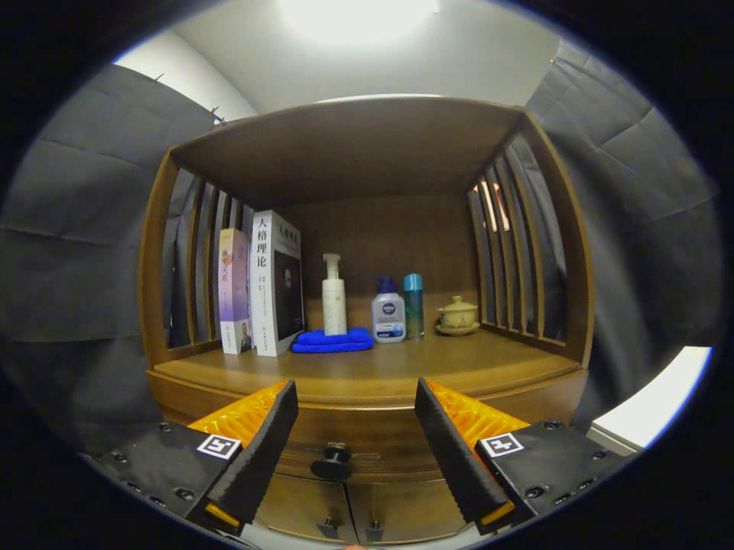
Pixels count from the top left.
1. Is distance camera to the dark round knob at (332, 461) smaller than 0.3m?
Yes
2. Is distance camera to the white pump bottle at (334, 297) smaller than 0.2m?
No
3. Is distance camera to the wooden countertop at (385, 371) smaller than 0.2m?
No
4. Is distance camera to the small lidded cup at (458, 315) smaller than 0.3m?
No
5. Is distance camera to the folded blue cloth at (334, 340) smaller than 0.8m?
Yes
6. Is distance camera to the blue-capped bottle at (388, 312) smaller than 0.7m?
Yes
